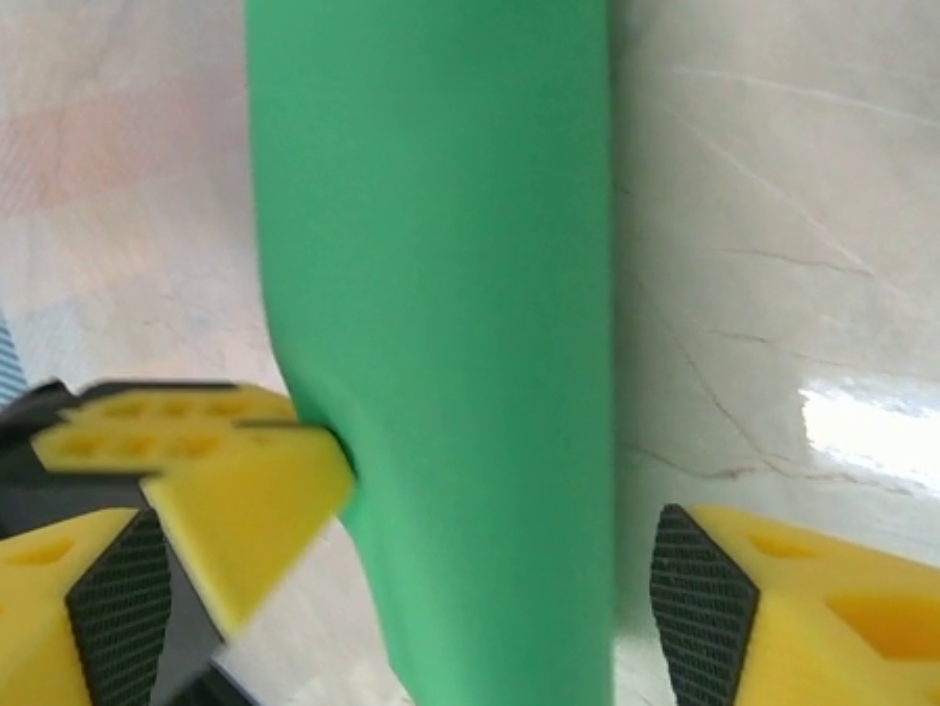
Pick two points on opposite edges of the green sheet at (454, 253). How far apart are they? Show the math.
Actual span ≈ 6.8 cm
Endpoints: (262, 257), (608, 250)
Span in the image = √((608 − 262)² + (257 − 250)²) = 346 px
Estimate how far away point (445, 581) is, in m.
0.16
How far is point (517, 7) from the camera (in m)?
0.14
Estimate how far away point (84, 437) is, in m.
0.17
